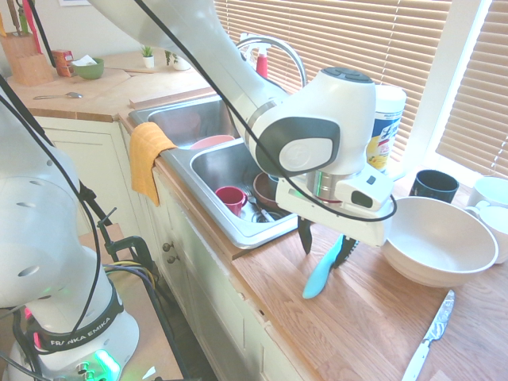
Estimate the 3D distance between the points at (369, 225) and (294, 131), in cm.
20.5
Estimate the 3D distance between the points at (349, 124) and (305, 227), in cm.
23.5
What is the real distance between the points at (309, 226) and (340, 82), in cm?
28.4
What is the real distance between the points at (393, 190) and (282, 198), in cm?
18.6
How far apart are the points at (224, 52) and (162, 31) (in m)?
0.134
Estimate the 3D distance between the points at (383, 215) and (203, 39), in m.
0.334
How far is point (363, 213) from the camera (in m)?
0.462
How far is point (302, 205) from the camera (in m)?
0.540
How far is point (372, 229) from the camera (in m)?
0.472
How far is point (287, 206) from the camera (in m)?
0.564
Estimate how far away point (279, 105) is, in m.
0.391
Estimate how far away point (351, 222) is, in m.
0.491
